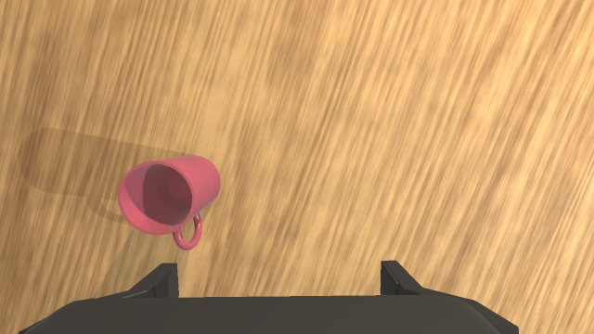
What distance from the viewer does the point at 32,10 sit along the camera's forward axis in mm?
359

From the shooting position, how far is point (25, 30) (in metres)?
0.361

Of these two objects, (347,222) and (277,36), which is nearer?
(277,36)

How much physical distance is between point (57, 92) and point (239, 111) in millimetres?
254

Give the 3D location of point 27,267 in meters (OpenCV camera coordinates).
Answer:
(-0.399, 0.149, 0.393)

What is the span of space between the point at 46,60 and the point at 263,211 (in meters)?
0.365

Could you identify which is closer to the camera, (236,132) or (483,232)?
(236,132)

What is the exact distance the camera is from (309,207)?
0.402 m

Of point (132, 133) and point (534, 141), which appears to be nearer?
point (132, 133)

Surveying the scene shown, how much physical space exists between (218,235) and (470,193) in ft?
1.285

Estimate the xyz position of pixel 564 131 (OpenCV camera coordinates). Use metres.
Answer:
(0.411, -0.055, 0.408)

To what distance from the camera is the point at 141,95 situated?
0.376 metres

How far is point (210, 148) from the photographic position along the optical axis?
0.387 m

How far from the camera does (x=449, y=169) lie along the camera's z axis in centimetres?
40.6

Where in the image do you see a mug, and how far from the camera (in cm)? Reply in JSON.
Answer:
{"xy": [169, 196], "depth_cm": 38.2}

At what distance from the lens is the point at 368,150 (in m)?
0.398

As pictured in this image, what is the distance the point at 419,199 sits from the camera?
40.9 centimetres

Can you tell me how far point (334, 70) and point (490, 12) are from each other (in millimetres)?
242
